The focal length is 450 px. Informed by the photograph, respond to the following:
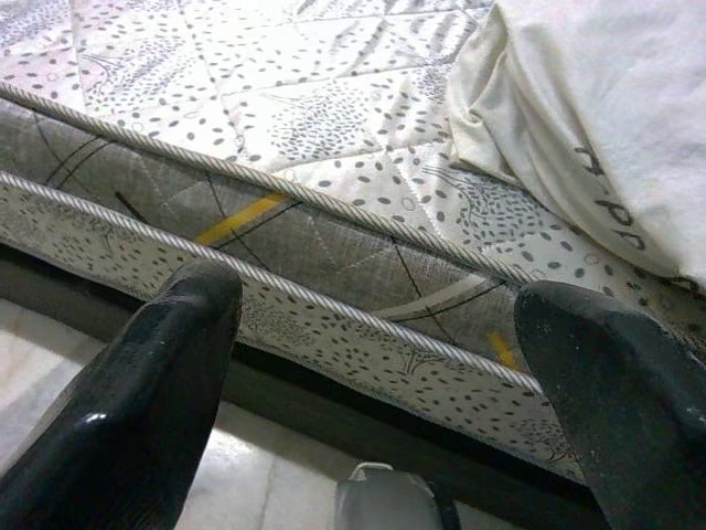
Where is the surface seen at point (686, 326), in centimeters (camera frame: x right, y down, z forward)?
(19.6, 3.7, 26.6)

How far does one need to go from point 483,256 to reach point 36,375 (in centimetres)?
64.5

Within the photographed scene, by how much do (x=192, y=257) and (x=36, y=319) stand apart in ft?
1.58

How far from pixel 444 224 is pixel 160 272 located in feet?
0.82

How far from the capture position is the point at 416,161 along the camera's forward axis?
330 millimetres

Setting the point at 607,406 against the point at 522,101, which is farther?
the point at 522,101

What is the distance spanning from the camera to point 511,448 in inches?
15.80

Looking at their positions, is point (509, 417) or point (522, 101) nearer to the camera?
point (522, 101)

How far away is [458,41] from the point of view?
44.8 centimetres

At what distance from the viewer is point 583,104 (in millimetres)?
244

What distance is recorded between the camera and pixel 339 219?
299 millimetres

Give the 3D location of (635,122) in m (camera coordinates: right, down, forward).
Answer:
(0.140, -0.072, 0.225)

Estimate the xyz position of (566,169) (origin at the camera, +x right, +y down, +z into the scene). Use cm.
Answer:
(13.0, -5.9, 27.8)

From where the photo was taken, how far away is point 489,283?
281 mm

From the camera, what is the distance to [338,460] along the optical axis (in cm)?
58.3

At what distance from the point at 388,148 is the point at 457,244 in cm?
9.7

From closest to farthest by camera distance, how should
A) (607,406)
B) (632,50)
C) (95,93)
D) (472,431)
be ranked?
(607,406) < (632,50) < (95,93) < (472,431)

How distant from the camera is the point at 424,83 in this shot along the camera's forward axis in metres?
0.39

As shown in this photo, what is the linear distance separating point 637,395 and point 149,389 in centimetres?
6.7

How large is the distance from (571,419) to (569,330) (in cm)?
1.7

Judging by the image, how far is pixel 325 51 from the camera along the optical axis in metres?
0.41

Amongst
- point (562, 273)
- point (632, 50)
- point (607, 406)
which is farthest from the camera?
point (562, 273)

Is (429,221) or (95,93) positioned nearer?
(429,221)
